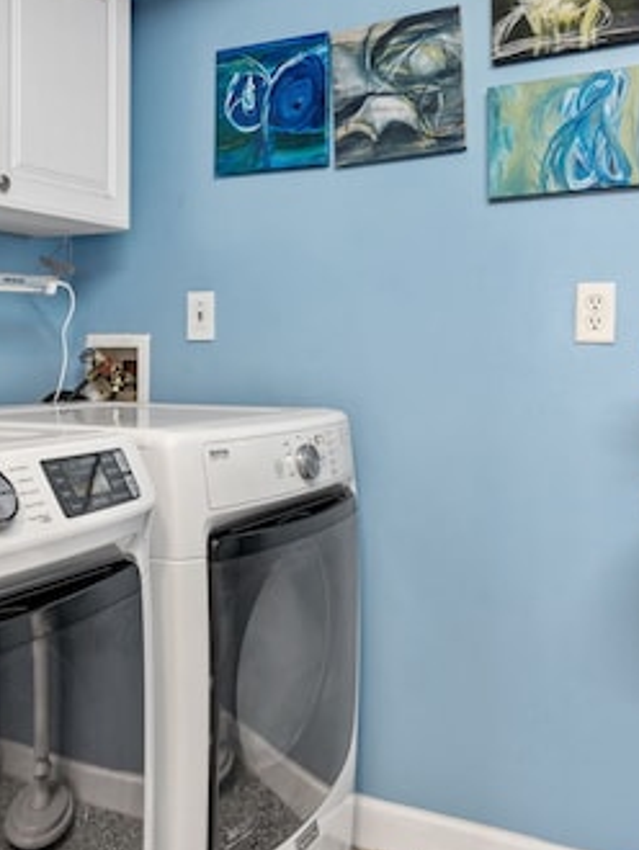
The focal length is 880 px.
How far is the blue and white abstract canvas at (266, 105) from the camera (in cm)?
207.0
